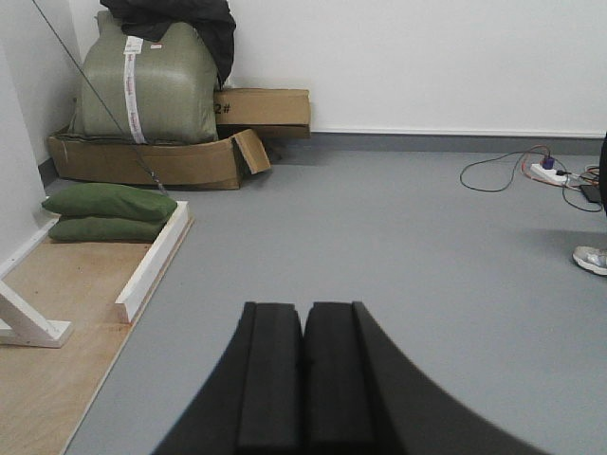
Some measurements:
Q1. Where in the image do you see a cardboard box, and how far from the camera (in feet)?
A1. (162, 161), 7.1 feet

